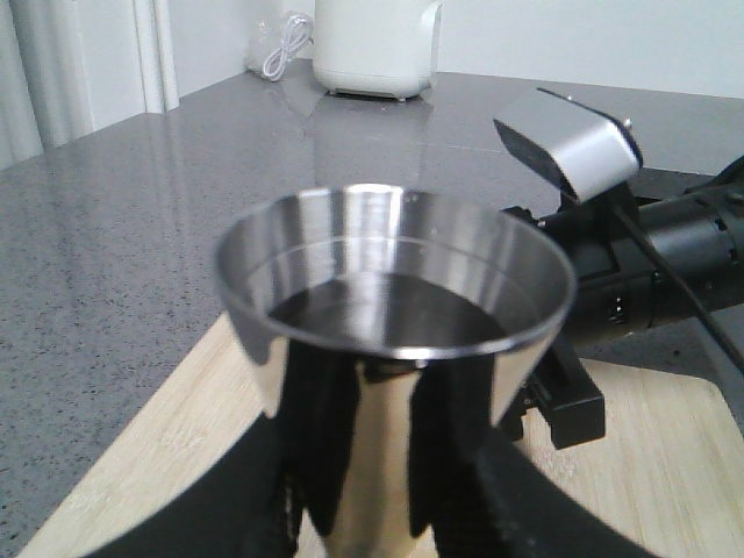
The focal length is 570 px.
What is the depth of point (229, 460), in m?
0.08
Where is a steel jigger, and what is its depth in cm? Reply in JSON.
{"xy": [395, 350], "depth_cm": 5.7}
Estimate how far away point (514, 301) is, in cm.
9.4
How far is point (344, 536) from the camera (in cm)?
8.9
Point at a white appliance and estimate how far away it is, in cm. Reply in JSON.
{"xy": [378, 48], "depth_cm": 91.6}
